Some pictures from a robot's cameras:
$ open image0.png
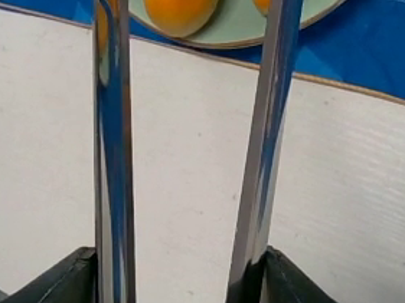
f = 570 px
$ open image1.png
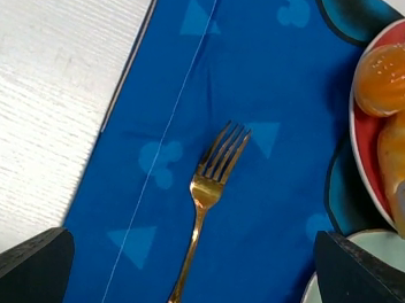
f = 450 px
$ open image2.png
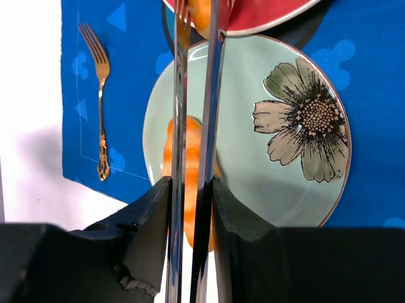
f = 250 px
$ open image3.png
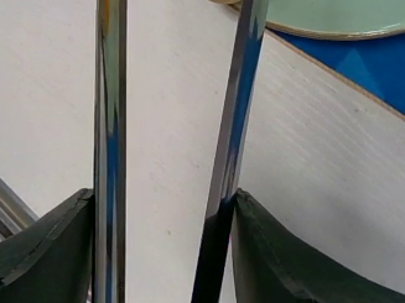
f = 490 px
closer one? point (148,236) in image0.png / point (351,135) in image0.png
point (351,135) in image0.png

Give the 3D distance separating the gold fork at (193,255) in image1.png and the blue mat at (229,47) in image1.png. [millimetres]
163

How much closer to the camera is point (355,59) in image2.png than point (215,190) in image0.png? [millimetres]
139

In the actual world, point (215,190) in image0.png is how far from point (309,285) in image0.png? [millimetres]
206

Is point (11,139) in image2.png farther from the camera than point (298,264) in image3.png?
yes

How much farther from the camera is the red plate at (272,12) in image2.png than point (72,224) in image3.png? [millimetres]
69

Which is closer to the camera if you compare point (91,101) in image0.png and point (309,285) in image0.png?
point (309,285) in image0.png

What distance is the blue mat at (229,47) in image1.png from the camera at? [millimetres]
359

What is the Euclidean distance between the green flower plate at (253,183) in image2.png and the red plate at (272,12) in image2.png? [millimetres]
141

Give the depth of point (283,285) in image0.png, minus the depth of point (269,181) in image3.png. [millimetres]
-151

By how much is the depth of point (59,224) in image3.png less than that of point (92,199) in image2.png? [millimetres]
266

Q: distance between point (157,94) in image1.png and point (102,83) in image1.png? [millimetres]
39

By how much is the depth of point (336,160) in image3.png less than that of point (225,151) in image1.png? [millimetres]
103

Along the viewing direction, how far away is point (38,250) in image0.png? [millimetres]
396

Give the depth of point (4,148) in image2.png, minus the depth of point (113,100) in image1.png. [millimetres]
203

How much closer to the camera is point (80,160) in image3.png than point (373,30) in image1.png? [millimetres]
106

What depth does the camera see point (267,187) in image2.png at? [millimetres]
222

